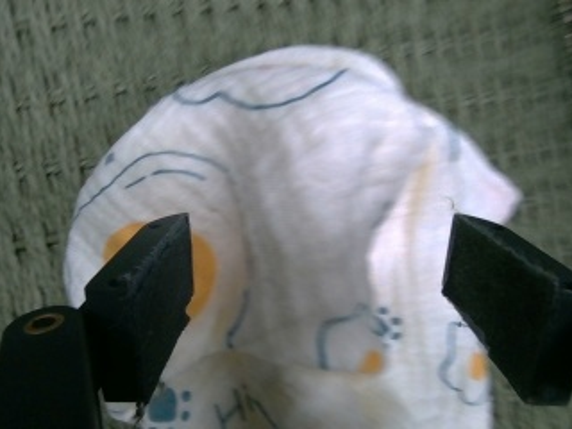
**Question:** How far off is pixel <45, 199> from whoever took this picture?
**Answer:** 137 millimetres

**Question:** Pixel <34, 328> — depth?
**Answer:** 64 millimetres

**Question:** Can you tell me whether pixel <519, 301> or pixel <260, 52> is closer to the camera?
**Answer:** Pixel <519, 301>

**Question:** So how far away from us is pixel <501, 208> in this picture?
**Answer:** 159 millimetres

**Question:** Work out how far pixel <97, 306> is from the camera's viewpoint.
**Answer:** 66 millimetres

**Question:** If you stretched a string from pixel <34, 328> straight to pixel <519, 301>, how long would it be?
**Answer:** 88 millimetres

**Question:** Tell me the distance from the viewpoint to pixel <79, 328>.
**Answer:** 62 millimetres

